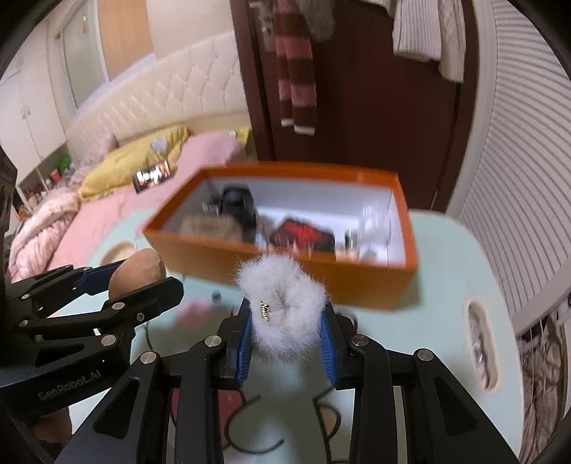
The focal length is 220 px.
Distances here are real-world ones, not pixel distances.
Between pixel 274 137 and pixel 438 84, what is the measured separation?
0.655m

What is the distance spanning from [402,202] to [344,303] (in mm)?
111

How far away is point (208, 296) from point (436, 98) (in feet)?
2.815

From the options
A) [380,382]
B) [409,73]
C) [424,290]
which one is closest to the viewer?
[380,382]

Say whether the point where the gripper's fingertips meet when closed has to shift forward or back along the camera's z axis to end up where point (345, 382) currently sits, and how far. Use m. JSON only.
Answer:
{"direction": "back", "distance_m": 0.066}

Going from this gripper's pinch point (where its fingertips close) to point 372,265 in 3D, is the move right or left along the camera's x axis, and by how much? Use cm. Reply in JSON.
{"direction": "right", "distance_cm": 5.9}

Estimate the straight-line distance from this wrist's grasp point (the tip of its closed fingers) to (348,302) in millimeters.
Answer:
84

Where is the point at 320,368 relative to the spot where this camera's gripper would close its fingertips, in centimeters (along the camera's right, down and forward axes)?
(2.9, 7.0, 3.1)

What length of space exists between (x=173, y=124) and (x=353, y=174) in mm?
928

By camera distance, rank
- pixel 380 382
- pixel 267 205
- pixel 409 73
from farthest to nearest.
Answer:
pixel 409 73, pixel 267 205, pixel 380 382

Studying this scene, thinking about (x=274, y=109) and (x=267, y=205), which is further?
(x=274, y=109)

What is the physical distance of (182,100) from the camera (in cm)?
71.0

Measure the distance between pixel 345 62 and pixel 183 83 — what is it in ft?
2.024

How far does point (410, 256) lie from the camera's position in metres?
0.149

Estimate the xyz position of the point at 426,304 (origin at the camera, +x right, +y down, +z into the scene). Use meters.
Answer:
(0.143, 0.064, 0.182)

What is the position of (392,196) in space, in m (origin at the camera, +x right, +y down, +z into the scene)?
(0.121, -0.050, 0.224)

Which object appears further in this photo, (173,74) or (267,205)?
(173,74)

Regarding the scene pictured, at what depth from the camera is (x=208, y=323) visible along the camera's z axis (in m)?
0.195

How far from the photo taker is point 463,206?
0.668 metres

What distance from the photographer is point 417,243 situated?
235mm

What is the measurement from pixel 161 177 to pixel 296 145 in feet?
1.654

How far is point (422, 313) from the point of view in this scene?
0.177m

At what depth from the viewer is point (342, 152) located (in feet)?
2.519

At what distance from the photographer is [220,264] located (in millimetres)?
195

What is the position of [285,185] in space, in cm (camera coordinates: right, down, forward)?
(0.2, -6.8, 26.7)

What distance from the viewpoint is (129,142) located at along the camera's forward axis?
35.72 inches
